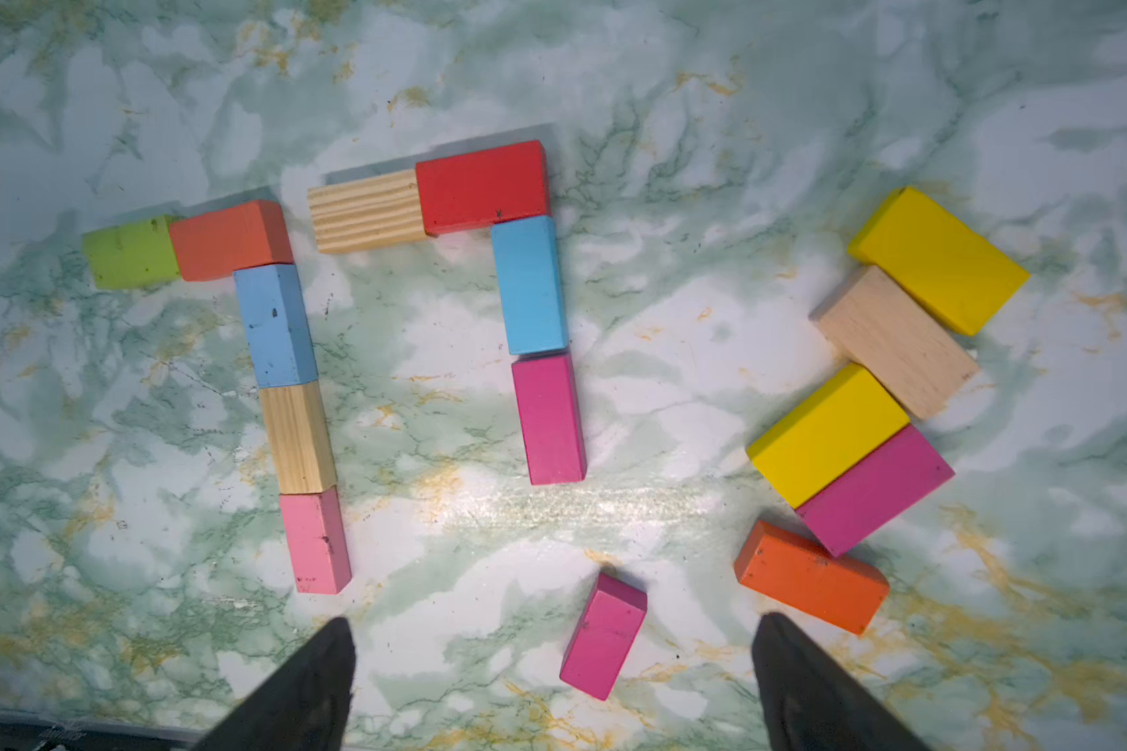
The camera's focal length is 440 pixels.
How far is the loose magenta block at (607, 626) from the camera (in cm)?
22.7
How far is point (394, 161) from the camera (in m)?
0.23
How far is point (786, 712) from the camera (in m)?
0.08
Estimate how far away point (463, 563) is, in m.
0.26
